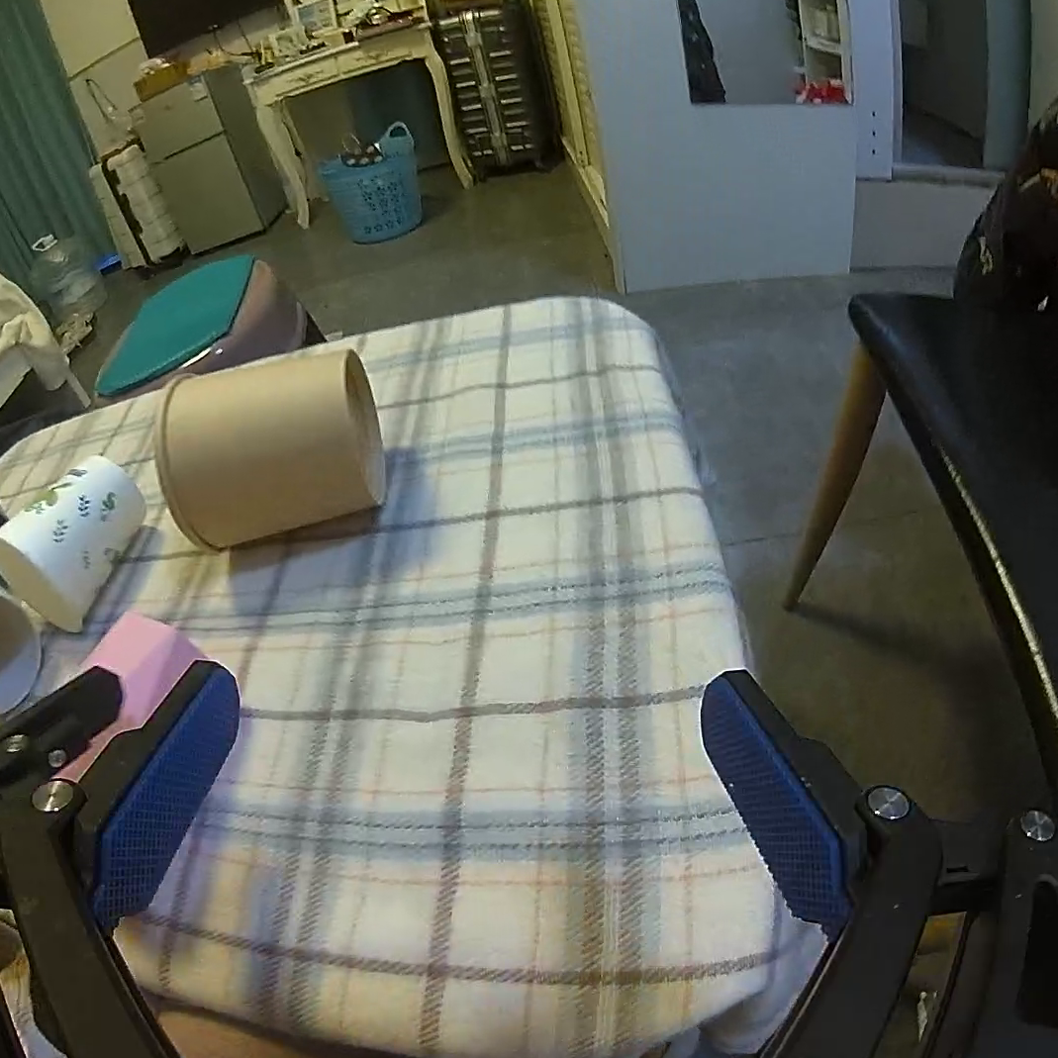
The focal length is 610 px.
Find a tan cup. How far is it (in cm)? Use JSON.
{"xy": [266, 448], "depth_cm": 23.8}
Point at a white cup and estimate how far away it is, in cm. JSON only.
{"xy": [52, 551], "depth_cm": 24.7}
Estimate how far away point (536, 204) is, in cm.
189.7
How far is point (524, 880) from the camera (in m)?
0.159
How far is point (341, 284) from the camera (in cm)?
177.4
